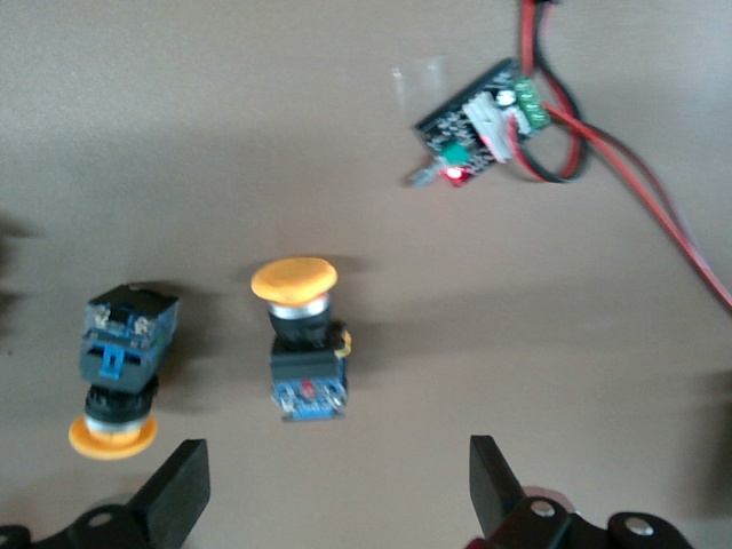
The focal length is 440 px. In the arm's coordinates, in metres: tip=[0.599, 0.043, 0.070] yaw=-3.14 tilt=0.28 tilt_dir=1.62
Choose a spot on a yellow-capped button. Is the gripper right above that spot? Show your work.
Yellow-capped button: at (293, 280)
Where the gripper would land: (346, 361)
Error right in the picture ≈ -0.022 m
Error up in the picture ≈ 0.045 m
Picture right, in the arm's axes = (cos(yaw), sin(yaw)) = (cos(-3.14), sin(-3.14)) = (-1.000, -0.002)
Picture up, in the arm's axes = (-sin(yaw), cos(yaw)) = (0.002, -1.000)
Move = error right × picture right + error up × picture up = -0.022 × (-1.000, -0.002) + 0.045 × (0.002, -1.000) = (0.022, -0.045) m
Target = tip + move = (0.599, 0.043) + (0.022, -0.045) = (0.621, -0.002) m
Length of the move = √(0.022² + (-0.045)²) = 0.050 m
Lined up (within 0.02 m)? 0.050 ≥ 0.02, so no
